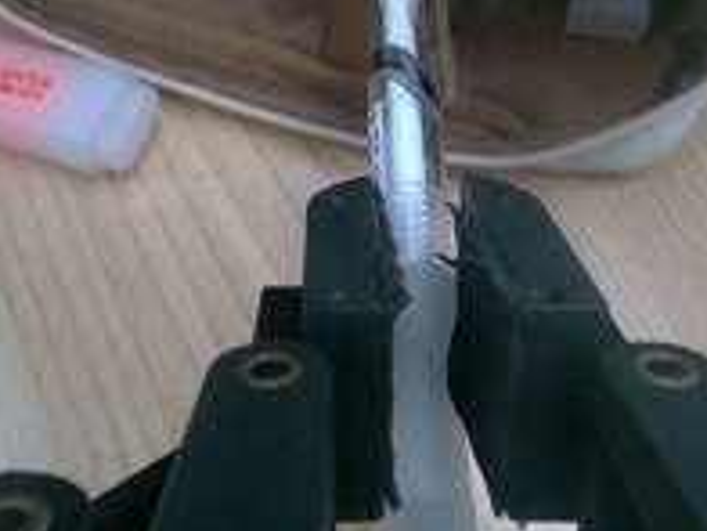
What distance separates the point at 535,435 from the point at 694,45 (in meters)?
0.13

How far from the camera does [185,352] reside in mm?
161

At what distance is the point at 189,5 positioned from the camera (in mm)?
190

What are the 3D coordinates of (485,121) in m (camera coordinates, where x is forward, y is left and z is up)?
(0.171, -0.029, 0.032)

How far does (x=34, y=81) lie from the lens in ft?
0.57

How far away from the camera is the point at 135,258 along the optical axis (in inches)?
6.71

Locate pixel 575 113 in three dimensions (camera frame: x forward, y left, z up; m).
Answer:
(0.169, -0.049, 0.033)

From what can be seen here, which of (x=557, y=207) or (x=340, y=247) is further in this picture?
(x=557, y=207)

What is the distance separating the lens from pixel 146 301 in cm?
16.6

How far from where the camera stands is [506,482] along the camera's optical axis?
0.08m

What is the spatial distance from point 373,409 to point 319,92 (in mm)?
112

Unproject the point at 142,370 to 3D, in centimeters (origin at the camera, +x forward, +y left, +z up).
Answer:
(16.0, 4.3, -2.1)

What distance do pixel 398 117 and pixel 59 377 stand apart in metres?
0.10

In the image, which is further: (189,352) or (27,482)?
(189,352)

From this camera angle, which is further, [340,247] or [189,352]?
[189,352]

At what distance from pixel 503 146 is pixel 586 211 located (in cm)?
2.3

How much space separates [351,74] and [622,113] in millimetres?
60

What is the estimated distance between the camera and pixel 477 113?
17.1 cm

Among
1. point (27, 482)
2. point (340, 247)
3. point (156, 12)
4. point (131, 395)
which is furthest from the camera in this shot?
point (156, 12)

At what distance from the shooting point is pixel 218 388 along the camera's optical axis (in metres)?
0.07

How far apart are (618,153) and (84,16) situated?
131 mm

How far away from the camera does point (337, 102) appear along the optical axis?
0.18m

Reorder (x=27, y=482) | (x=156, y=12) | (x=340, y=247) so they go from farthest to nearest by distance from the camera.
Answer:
(x=156, y=12)
(x=340, y=247)
(x=27, y=482)
